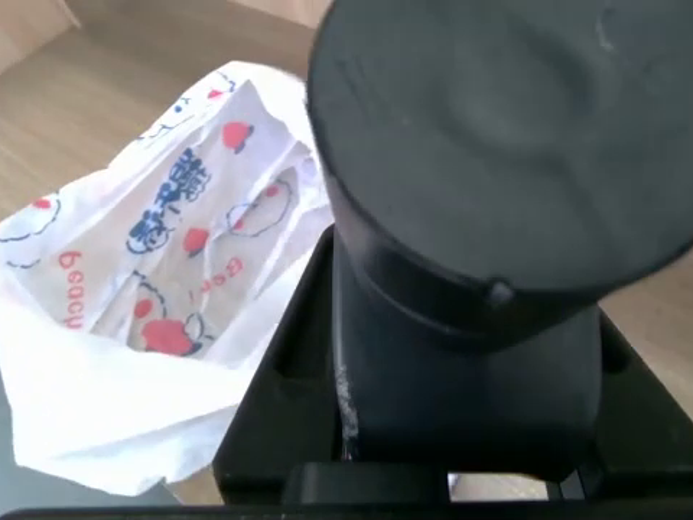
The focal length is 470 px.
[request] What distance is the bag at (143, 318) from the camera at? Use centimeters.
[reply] Roughly 41.6 cm from the viewpoint.
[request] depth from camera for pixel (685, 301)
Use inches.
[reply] I'd say 13.5 in.
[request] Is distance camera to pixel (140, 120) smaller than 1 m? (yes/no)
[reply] Yes.
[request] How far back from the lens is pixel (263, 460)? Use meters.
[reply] Around 0.072 m.
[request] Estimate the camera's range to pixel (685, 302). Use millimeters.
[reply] Around 341 mm.
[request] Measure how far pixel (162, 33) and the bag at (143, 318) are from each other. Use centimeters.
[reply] Around 45.3 cm.
